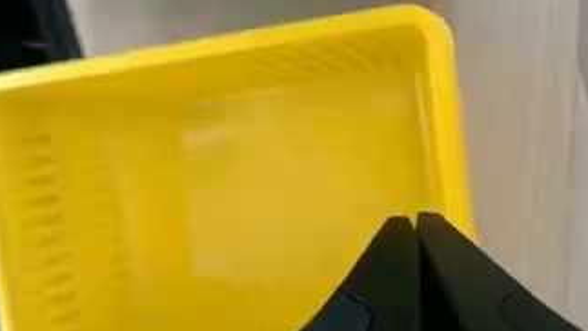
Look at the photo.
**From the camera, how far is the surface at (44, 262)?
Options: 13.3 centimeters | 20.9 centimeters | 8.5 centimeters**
20.9 centimeters

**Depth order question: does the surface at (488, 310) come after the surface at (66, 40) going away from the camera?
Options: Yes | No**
No

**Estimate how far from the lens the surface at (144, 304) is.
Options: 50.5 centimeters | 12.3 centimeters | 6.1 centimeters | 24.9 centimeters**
24.9 centimeters

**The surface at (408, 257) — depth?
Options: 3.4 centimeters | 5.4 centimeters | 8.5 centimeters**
8.5 centimeters

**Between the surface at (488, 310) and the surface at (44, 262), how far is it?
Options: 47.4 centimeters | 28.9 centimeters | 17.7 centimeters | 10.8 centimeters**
17.7 centimeters

